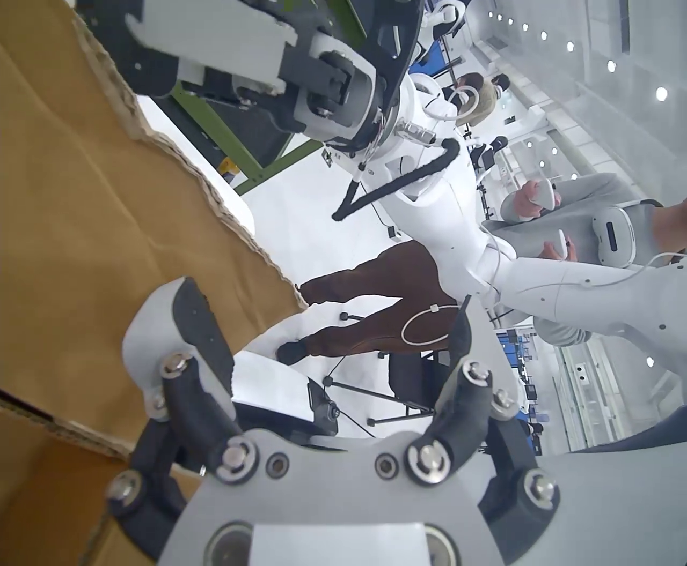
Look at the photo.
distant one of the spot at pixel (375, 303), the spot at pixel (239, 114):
The spot at pixel (375, 303).
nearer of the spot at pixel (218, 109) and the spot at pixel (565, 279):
The spot at pixel (565, 279).
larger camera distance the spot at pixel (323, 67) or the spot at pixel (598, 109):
The spot at pixel (598, 109).
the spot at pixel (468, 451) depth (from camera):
62 millimeters.
